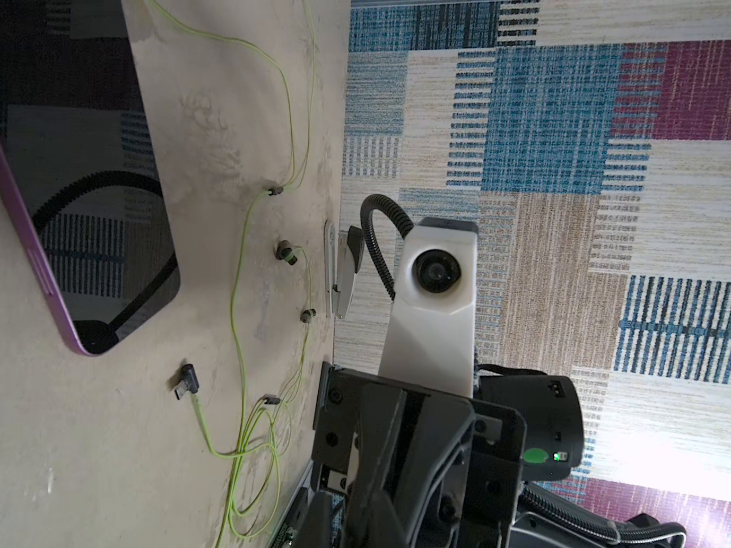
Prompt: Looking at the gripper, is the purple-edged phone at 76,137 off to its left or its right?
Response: left

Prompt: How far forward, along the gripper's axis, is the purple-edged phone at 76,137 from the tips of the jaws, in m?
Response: 0.087

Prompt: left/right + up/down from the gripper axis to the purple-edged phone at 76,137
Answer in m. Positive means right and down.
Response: -0.108, -0.081

